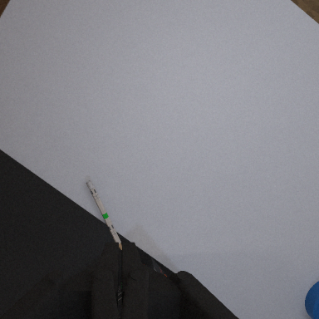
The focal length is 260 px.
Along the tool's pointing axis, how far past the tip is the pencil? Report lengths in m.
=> 0.266
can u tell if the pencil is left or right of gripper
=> left
